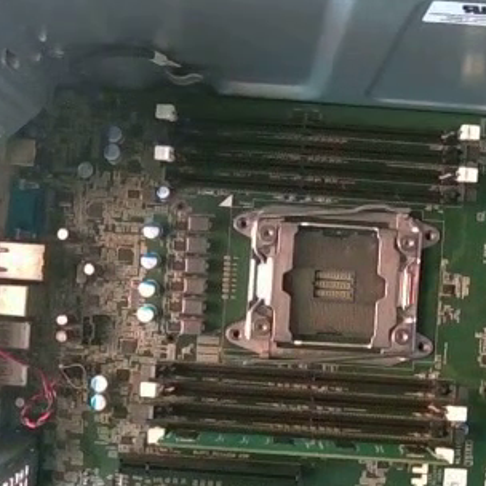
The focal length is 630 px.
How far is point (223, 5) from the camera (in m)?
0.218
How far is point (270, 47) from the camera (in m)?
0.255
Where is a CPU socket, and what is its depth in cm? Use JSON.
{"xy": [331, 272], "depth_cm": 31.5}
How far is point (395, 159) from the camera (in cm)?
31.5
